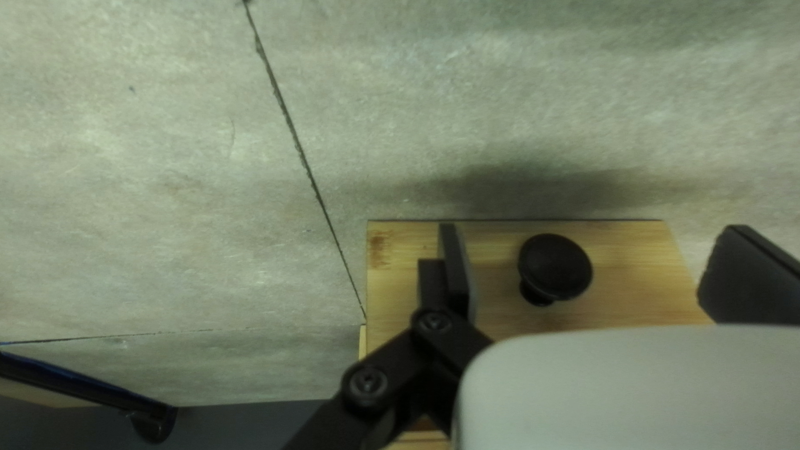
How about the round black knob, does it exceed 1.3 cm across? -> Yes.
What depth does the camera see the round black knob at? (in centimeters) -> I'd estimate 18.3 cm.
